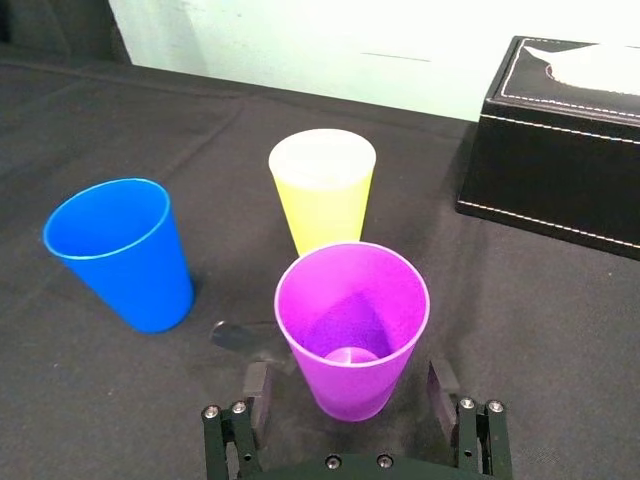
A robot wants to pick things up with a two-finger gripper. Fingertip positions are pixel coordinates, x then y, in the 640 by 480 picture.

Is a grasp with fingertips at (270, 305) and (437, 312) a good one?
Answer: Yes

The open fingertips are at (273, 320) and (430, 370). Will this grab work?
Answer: Yes

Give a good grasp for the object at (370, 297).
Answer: [[260, 331], [444, 335]]

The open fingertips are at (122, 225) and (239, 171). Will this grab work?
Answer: No

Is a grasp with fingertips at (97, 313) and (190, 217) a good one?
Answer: Yes

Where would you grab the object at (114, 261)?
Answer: [[54, 291], [197, 221]]

